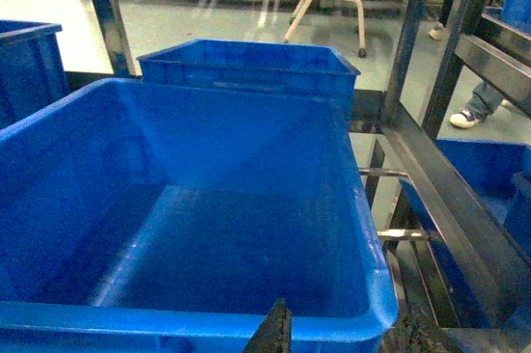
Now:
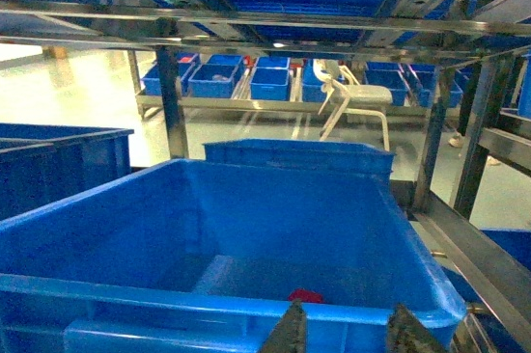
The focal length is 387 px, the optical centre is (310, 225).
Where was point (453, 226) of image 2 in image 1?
[419, 145]
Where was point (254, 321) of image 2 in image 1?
[163, 343]
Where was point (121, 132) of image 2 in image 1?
[45, 29]
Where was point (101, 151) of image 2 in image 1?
[23, 56]
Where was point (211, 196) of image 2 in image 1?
[153, 122]
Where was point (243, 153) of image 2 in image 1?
[187, 70]
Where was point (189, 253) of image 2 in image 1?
[136, 184]
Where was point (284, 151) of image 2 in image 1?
[232, 69]
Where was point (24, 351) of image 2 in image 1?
out of view
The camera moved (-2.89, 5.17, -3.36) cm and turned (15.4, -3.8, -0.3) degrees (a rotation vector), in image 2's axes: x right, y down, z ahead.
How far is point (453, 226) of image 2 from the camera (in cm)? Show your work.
Match in image 1: (419, 145)
Lens distortion: small
With the camera's turn undone = (419, 145) rotated by (-15.4, 3.8, 0.3) degrees = (445, 250)
Shift in y = 250 - 226 = 24 px
Pixels from centre = 250 - 225 = 25 px
Depth = (focal length * move down - pixels from centre * move ahead) / shift = (387 * 5.17 - 25 * (-3.36)) / 24 = (2000.79 - (-84)) / 24 = 2084.79 / 24 = 86.9 cm
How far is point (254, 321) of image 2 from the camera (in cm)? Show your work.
Match in image 1: (163, 343)
Lens distortion: small
With the camera's turn undone = (163, 343) rotated by (-15.4, 3.8, 0.3) degrees = (174, 465)
Shift in y = 465 - 321 = 144 px
Pixels from centre = 465 - 225 = 240 px
Depth = (focal length * move down - pixels from centre * move ahead) / shift = (387 * 5.17 - 240 * (-3.36)) / 144 = (2000.79 - (-806.4)) / 144 = 2807.19 / 144 = 19.5 cm
